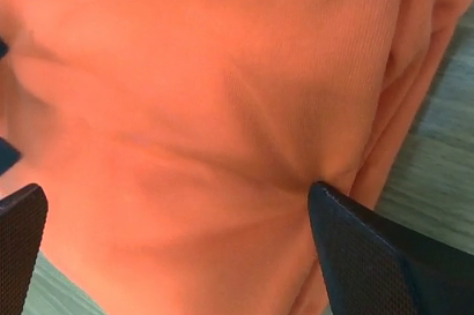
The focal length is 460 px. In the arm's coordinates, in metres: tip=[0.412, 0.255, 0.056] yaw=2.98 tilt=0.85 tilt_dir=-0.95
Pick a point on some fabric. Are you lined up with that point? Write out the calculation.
Fabric: at (227, 23)
Spot straight below the gripper: (203, 177)
Offset right in the image ≈ 0.015 m
Offset up in the image ≈ 0.054 m
Image right, in the arm's axes = (cos(yaw), sin(yaw)) = (cos(2.98), sin(2.98)) = (-0.987, 0.161)
Image up, in the arm's axes = (-sin(yaw), cos(yaw)) = (-0.161, -0.987)
Move = offset right · image right + offset up · image up = 0.015 · (-0.987, 0.161) + 0.054 · (-0.161, -0.987) = (-0.023, -0.051) m
Target = tip + move = (0.412, 0.255) + (-0.023, -0.051) = (0.389, 0.204) m
Distance to move = √((-0.023)² + (-0.051)²) = 0.056 m
Lined up (within 0.02 m)? 0.056 ≥ 0.02, so no
